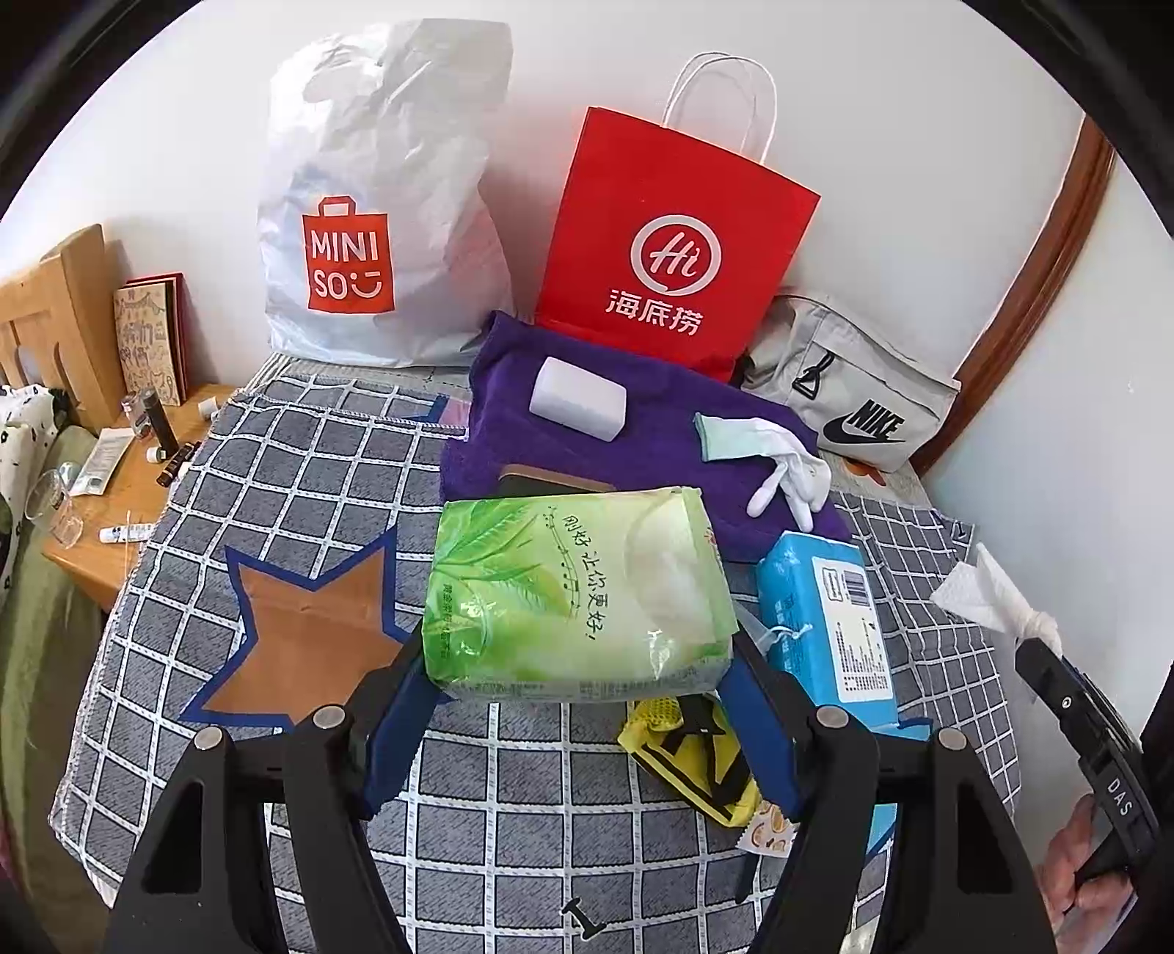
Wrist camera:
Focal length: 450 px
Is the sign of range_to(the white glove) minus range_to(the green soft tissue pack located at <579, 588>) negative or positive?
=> Positive.
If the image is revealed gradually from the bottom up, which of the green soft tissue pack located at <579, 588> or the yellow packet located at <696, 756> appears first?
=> The yellow packet.
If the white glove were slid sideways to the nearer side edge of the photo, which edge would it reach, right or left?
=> Right.
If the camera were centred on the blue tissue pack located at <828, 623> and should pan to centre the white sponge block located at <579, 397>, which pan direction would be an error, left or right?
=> Right.
